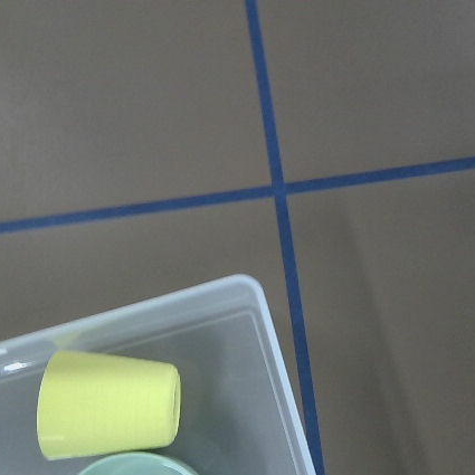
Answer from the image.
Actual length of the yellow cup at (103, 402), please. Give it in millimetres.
92

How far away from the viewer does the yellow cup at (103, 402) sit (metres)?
0.343

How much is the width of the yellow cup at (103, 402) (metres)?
0.064

